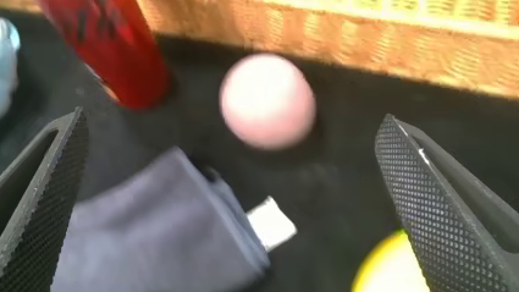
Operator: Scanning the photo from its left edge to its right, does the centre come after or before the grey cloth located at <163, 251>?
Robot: after
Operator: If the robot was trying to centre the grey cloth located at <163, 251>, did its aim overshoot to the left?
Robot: no
